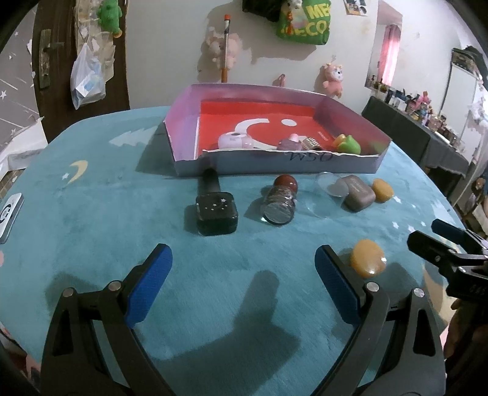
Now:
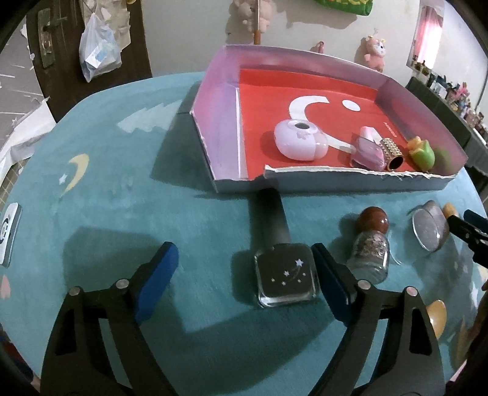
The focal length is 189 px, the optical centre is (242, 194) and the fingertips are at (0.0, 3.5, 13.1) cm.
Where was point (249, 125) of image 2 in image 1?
[204, 141]
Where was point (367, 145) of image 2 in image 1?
[288, 143]
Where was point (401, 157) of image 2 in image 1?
[320, 149]
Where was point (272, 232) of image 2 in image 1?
[209, 189]
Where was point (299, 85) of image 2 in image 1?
[248, 111]
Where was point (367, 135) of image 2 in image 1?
[292, 138]
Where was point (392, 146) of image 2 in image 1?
[313, 141]
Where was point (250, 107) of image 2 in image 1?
[206, 130]
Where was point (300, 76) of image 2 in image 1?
[251, 104]
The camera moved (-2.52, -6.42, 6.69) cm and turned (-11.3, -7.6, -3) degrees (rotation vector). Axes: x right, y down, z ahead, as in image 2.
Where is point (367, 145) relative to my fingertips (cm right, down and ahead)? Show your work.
Match in image 1: (288, 143)
Lens distortion: too large to triangulate
Depth ≈ 15.0 cm
Right of the camera ≈ 12.3 cm
Down from the camera ≈ -4.7 cm
Offset = (right, down, depth) - fingertips = (12.3, -4.7, 15.0) - (0.0, 3.5, 13.1) = (12.3, -8.2, 1.9) cm
Is that point where the fingertips would close? no
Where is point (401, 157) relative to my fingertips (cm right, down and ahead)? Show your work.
Match in image 1: (320, 149)
Lens distortion: too large to triangulate
Depth ≈ 14.8 cm
Right of the camera ≈ 17.3 cm
Down from the camera ≈ -3.9 cm
Offset = (right, down, depth) - fingertips = (17.3, -3.9, 14.8) - (0.0, 3.5, 13.1) = (17.3, -7.4, 1.7) cm
Is that point where the fingertips would close? no
